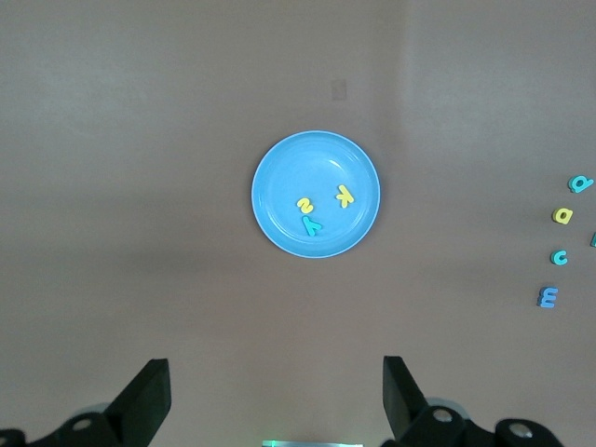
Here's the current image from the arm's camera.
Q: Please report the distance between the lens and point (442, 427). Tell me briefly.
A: Depth: 98 mm.
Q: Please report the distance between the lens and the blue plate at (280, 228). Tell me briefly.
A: Depth: 583 mm.
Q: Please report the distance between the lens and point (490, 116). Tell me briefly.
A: Depth: 555 mm.
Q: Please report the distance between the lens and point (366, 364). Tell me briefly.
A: Depth: 653 mm.
